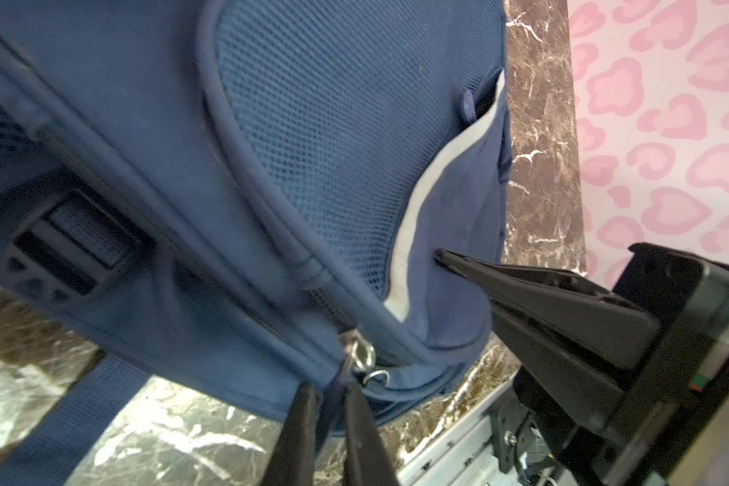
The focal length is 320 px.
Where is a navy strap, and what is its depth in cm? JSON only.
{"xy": [28, 479], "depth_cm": 13.2}
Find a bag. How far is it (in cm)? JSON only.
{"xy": [327, 121], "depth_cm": 9.8}
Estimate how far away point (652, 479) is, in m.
0.118
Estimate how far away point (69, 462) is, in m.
0.139
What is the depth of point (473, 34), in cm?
18.9
